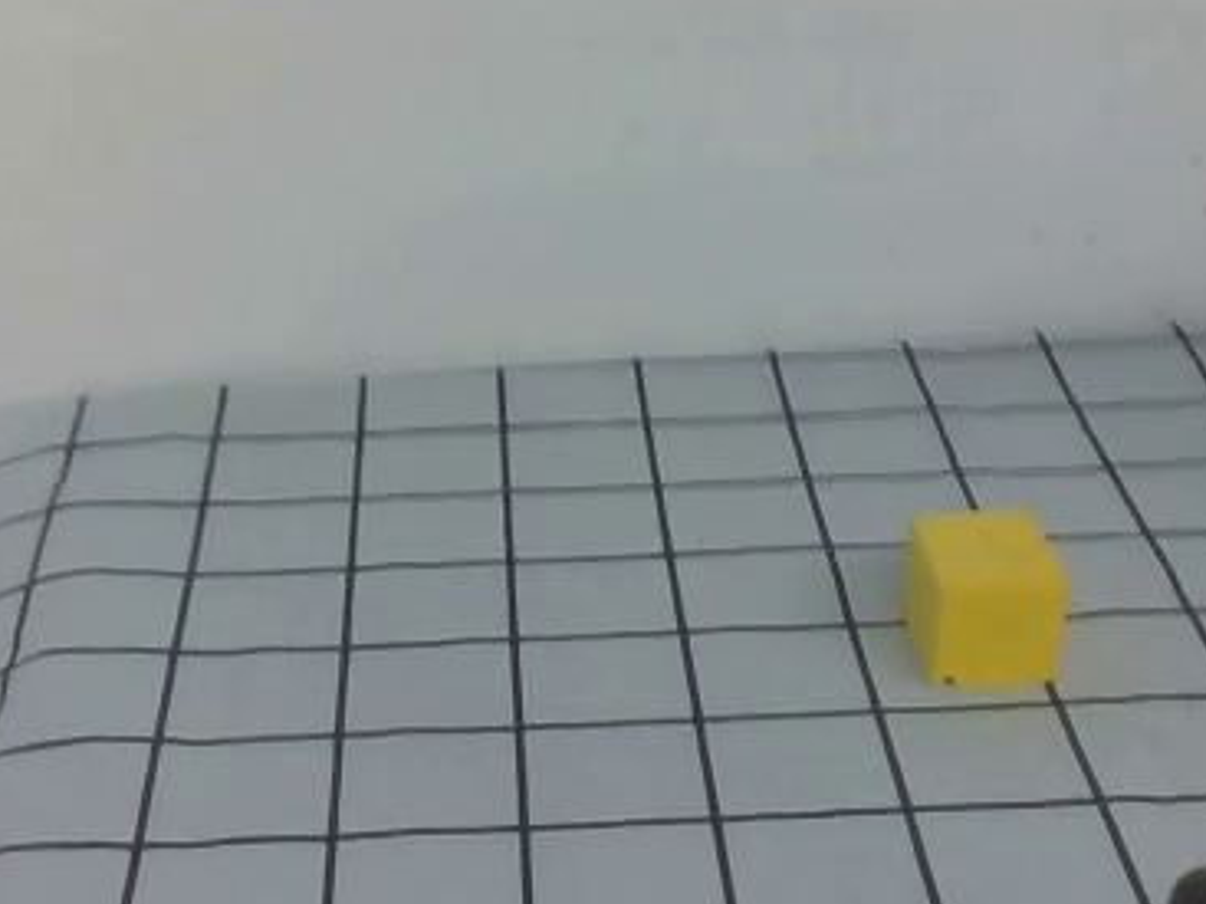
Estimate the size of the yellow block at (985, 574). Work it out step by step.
True size ≈ 4.6 cm
Endpoints: (985, 511), (985, 688)
Apparent size = 688 - 511 = 177 px
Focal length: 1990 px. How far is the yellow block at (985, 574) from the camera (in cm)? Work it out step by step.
Distance from the camera = focal length × true size / apparent size = 1990 × 4.6 / 177 = 51.7 cm
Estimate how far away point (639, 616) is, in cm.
55.1
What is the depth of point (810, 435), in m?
0.628
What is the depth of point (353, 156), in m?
0.625
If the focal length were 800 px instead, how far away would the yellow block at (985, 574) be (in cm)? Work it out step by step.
Distance from the camera = focal length × true size / apparent size = 800 × 4.6 / 177 = 20.8 cm
